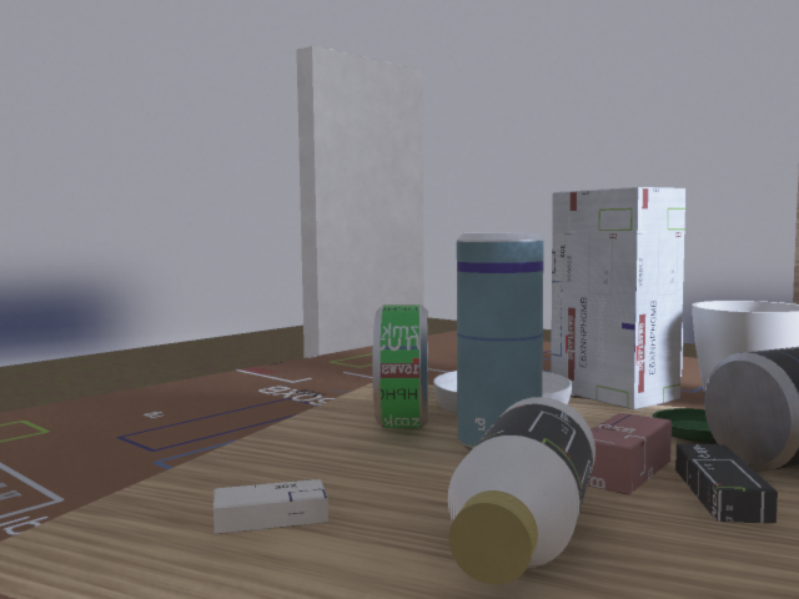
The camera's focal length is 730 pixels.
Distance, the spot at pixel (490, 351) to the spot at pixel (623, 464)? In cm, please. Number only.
10.0
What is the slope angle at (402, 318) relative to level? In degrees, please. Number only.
32
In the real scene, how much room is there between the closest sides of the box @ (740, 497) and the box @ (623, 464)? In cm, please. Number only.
0.7
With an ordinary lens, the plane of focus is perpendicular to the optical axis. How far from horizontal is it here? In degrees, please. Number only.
84
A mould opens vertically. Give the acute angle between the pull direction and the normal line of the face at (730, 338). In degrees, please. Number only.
83
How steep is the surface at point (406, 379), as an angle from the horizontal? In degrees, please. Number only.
89
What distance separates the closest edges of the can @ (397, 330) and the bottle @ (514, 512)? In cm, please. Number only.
9.3
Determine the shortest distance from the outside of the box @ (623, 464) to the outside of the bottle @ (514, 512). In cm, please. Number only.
2.0
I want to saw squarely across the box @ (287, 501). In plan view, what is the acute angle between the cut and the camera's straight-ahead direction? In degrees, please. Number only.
13
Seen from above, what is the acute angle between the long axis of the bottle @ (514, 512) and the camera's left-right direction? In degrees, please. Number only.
70
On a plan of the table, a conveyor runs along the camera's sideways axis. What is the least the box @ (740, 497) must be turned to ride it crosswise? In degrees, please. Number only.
6
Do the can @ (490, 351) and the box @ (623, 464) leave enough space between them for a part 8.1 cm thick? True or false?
False
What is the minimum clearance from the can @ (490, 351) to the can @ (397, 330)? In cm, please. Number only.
1.9
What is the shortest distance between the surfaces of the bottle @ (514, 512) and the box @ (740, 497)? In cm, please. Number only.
5.3
